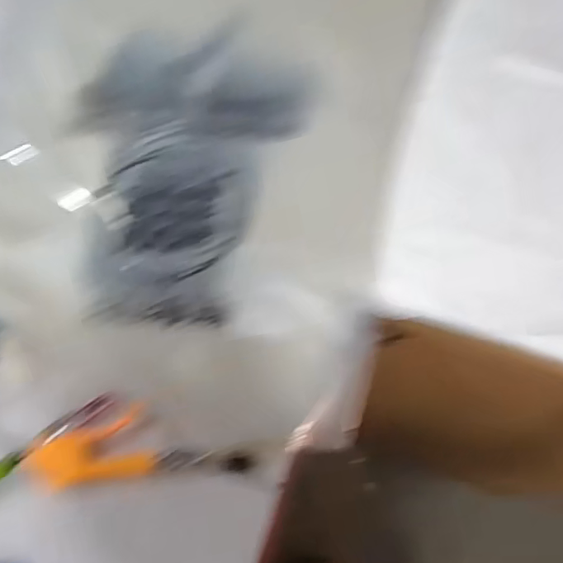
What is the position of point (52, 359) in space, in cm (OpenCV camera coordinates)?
(-27.1, 9.3, 61.3)

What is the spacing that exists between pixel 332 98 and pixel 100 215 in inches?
13.97

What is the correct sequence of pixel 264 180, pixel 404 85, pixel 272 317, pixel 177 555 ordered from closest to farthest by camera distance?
pixel 177 555 < pixel 272 317 < pixel 264 180 < pixel 404 85

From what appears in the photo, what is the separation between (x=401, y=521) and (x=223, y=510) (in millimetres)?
842

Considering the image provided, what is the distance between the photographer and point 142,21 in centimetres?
82.9

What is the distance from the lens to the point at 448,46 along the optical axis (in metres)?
0.80

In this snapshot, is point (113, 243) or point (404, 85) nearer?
point (113, 243)

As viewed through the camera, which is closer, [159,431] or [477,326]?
[159,431]

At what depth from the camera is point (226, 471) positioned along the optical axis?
59.3 cm

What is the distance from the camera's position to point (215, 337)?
0.64 metres

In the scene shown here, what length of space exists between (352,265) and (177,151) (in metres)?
0.27

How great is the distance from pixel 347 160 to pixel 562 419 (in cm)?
44.0

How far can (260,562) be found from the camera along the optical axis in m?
0.57

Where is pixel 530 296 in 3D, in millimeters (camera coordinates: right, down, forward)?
(317, 29, 778)

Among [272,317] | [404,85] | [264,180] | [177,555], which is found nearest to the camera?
[177,555]

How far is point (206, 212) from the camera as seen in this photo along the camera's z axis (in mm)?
709

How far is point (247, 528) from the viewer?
573 millimetres

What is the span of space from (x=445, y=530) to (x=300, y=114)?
0.95 m

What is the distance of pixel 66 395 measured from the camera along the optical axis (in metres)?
0.61

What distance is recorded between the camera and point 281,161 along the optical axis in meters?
0.74

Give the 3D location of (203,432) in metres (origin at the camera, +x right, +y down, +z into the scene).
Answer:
(-0.092, 0.174, 0.606)

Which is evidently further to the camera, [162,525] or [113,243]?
[113,243]

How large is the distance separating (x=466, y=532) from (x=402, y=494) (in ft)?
0.53
